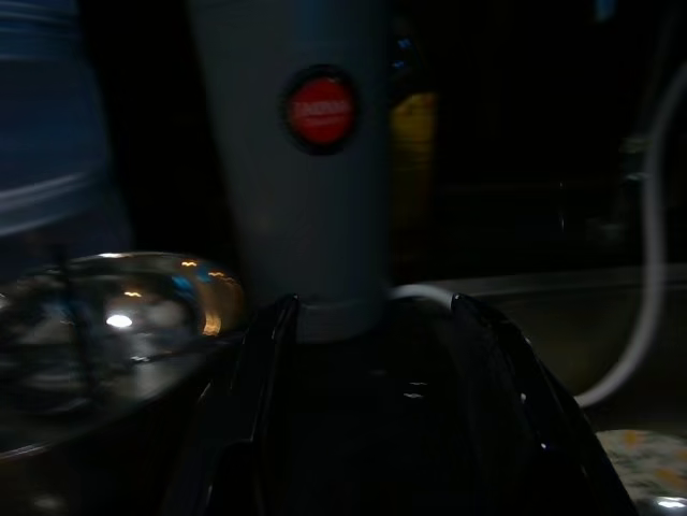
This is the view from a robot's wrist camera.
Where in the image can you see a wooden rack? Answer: No wooden rack in this image.
Please report the distance between the lens and the red round badge. (Unit: millimetres) No need to be exact. Digits only. Answer: 243
Straight-line distance, the surface at <252, 423> to the surface at <334, 115> (millimetres)? No need to be exact. Digits only. Answer: 209
